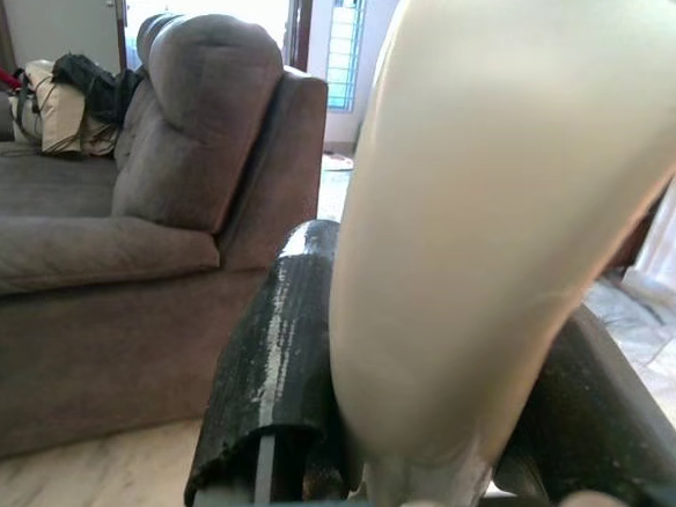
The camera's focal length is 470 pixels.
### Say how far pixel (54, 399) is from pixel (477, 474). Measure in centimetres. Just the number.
95.7

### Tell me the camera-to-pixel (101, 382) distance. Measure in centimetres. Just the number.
85.1

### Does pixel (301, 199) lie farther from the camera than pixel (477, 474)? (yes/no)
Yes

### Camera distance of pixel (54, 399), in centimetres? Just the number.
83.3

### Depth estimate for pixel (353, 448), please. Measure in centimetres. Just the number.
6.1

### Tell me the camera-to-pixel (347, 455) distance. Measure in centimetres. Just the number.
6.2

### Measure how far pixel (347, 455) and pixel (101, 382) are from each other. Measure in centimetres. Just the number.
92.3

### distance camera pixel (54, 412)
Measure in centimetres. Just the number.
84.6

